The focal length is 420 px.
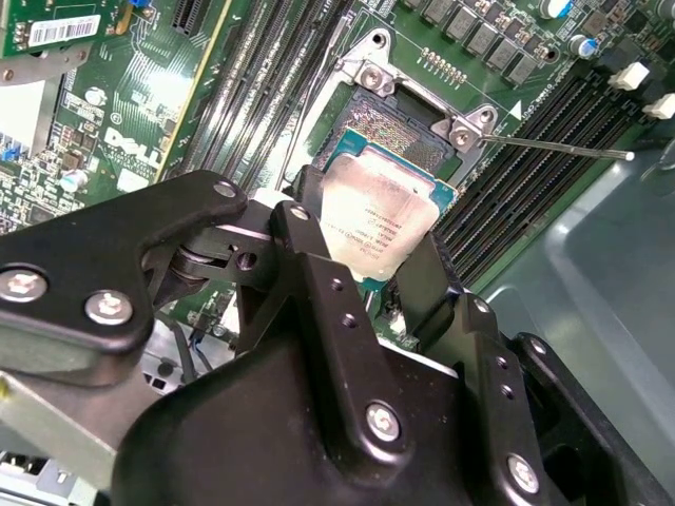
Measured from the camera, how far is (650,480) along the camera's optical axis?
88 mm

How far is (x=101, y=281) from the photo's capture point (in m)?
0.067

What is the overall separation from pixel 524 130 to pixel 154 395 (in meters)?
0.176

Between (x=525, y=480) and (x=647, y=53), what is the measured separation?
0.177m

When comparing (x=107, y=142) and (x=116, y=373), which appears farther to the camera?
(x=107, y=142)

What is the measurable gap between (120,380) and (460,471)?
0.193 feet

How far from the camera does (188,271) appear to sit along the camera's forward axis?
0.103 meters

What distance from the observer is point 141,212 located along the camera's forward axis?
0.086 metres

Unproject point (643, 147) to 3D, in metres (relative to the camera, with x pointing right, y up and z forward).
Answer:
(0.135, 0.045, 0.181)

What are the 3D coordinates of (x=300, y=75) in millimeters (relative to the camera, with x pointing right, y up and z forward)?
(-15, 72, 173)

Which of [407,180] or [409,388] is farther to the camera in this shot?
[407,180]

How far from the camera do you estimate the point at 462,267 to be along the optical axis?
21.9 cm

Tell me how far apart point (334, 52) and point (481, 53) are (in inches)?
2.27

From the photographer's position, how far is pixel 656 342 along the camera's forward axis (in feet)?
0.455

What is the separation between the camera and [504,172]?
18.9 cm

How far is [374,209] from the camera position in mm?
149

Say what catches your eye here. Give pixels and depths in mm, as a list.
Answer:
- cpu (378, 215): 150 mm

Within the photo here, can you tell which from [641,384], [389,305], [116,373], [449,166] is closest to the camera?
[116,373]
